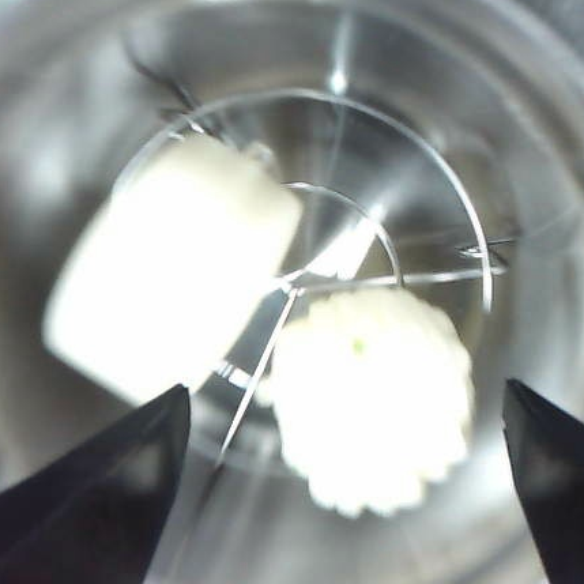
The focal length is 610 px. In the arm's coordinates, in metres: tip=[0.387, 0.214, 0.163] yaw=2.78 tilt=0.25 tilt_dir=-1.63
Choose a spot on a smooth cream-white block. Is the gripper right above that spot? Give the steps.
Smooth cream-white block: pixel (172, 264)
Where the gripper would land: (355, 372)
Gap right in the image ≈ -0.039 m
Gap up in the image ≈ 0.025 m
Image right, in the arm's axes = (cos(yaw), sin(yaw)) = (cos(2.78), sin(2.78)) = (-0.935, 0.354)
Image up, in the arm's axes = (-sin(yaw), cos(yaw)) = (-0.354, -0.935)
Move = gap right · image right + gap up · image up = -0.039 · (-0.935, 0.354) + 0.025 · (-0.354, -0.935) = (0.028, -0.037) m
Target = tip + move = (0.387, 0.214) + (0.028, -0.037) = (0.415, 0.177) m
Length of the move = √(0.028² + (-0.037)²) = 0.046 m
Lined up (within 0.02 m)? 0.046 ≥ 0.02, so no
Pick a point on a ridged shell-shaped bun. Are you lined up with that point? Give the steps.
Ridged shell-shaped bun: pixel (372, 396)
Where the gripper would land: (355, 372)
Gap right in the image ≈ 0.003 m
Gap up in the image ≈ -0.006 m
Image right, in the arm's axes = (cos(yaw), sin(yaw)) = (cos(2.78), sin(2.78)) = (-0.935, 0.354)
Image up, in the arm's axes = (-sin(yaw), cos(yaw)) = (-0.354, -0.935)
Move = gap right · image right + gap up · image up = 0.003 · (-0.935, 0.354) + (-0.006) · (-0.354, -0.935) = (-0.001, 0.007) m
Target = tip + move = (0.387, 0.214) + (-0.001, 0.007) = (0.386, 0.221) m
Length of the move = √((-0.001)² + 0.007²) = 0.007 m
Lined up (within 0.02 m)? 0.007 < 0.02, so yes
